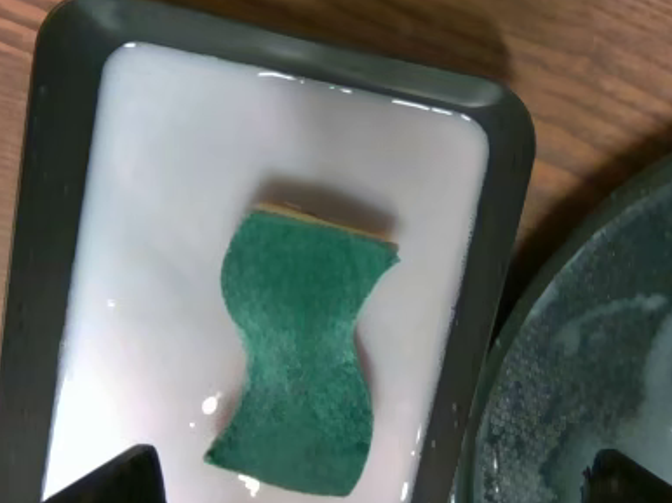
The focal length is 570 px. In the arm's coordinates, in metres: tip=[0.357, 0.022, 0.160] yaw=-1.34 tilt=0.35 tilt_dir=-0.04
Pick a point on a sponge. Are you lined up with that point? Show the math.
Sponge: at (303, 270)
Going straight down, the gripper lands at: (339, 318)
Offset right in the image: about -0.014 m
Offset up in the image: about 0.020 m
Image right, in the arm's axes = (cos(yaw), sin(yaw)) = (cos(-1.34), sin(-1.34)) = (0.229, -0.973)
Image up, in the arm's axes = (-sin(yaw), cos(yaw)) = (0.973, 0.229)
Move = offset right * image right + offset up * image up = -0.014 * (0.229, -0.973) + 0.020 * (0.973, 0.229) = (0.016, 0.018) m
Goal = tip + move = (0.357, 0.022) + (0.016, 0.018) = (0.373, 0.040) m
Distance to move = sqrt(0.016^2 + 0.018^2) = 0.024 m
Lined up (within 0.02 m)? 0.024 >= 0.02, so no
